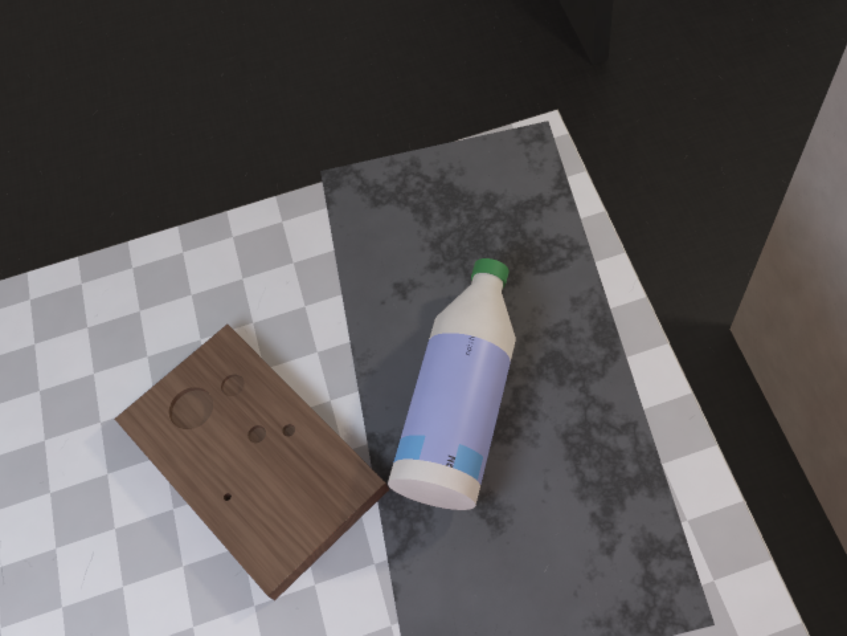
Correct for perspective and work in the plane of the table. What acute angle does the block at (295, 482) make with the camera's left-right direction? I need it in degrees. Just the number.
46

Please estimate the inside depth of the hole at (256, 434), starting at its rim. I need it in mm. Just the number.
5

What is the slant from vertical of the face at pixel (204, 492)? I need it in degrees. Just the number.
90

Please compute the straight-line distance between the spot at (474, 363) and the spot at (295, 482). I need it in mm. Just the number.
169

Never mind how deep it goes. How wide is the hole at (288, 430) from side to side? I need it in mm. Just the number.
10

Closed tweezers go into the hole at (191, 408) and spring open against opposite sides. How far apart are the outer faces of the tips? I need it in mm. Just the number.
37

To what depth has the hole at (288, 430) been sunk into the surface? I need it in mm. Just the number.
6

